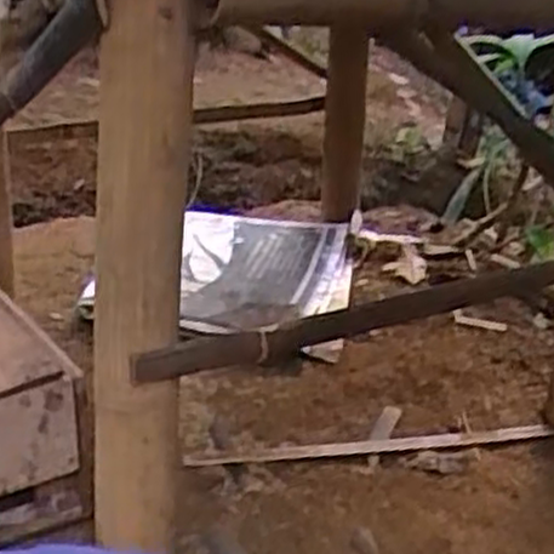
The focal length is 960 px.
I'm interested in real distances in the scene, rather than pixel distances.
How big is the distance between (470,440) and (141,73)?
730 mm

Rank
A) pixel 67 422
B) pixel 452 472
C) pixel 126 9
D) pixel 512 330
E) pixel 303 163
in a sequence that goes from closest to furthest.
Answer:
pixel 126 9, pixel 67 422, pixel 452 472, pixel 512 330, pixel 303 163

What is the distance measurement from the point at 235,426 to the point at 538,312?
631 millimetres

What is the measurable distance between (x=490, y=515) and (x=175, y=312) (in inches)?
20.93

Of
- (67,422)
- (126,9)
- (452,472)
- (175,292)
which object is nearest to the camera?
(126,9)

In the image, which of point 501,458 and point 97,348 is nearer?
point 97,348

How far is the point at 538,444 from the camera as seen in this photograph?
1306 millimetres

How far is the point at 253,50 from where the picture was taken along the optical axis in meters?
2.565

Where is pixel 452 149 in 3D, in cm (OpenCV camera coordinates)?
(50.9, -36.8, 276.3)

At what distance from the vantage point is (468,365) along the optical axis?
147.0cm

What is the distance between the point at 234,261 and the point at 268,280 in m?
0.070

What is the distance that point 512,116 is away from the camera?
40.95 inches

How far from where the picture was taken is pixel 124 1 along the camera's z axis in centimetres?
77.7

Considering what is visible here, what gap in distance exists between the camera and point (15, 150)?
2.058 metres

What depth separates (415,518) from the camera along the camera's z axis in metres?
1.130

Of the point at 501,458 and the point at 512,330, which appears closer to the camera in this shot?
the point at 501,458

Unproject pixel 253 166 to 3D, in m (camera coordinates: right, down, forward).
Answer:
(-0.056, -0.271, 2.360)

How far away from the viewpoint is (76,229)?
1746mm

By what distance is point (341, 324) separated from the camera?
976 millimetres

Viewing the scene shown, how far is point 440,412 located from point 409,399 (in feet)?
0.167

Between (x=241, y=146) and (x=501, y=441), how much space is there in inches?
49.06

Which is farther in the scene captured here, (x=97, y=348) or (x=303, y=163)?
(x=303, y=163)

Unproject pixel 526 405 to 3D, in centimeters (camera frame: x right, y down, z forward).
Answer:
(36.4, 18.8, 138.2)
